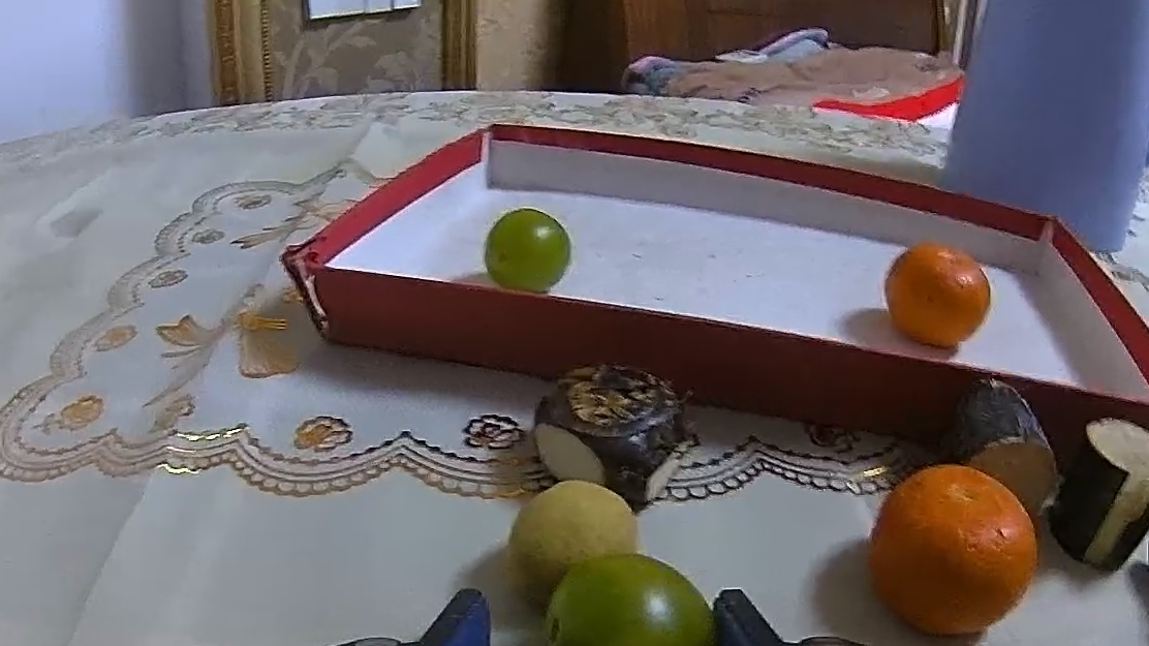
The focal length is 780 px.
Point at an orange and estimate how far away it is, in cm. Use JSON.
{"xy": [955, 544], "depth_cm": 16.2}
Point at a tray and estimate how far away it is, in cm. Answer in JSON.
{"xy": [731, 273], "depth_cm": 33.2}
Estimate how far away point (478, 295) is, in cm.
23.3
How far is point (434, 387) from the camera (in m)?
0.247
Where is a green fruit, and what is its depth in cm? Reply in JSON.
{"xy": [633, 641], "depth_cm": 13.1}
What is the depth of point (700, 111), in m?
0.615
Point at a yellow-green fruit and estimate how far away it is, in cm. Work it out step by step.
Location: (569, 525)
Opposite edges: (510, 568), (624, 500)
Span in the image = √((624 - 510)² + (568 - 500)²) = 133 px
Actual span ≈ 3.0 cm
Depth = focal length · actual span / span in the image = 780 · 3.0 / 133 = 17.6 cm
